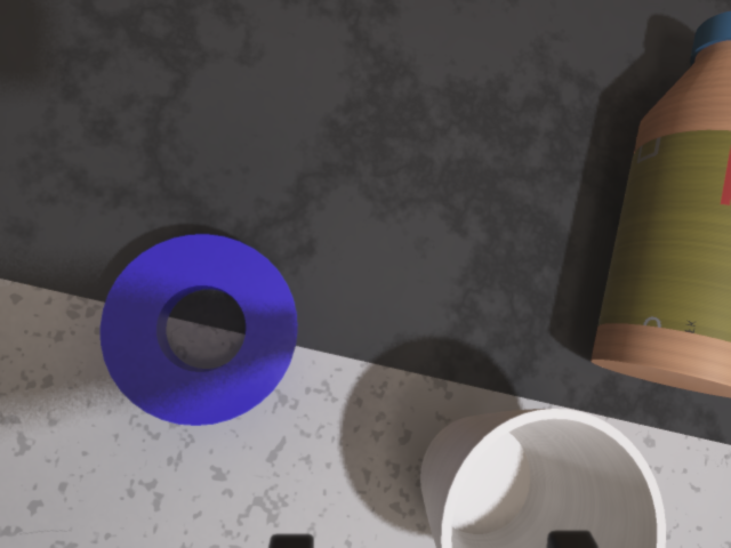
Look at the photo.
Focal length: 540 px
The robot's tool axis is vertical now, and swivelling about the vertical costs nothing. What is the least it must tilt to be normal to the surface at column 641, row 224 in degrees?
80
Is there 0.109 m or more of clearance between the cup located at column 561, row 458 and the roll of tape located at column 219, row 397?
Nope
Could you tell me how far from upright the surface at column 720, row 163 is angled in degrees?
58
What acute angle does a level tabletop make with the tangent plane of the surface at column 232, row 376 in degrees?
0
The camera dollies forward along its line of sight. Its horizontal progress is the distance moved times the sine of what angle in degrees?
12
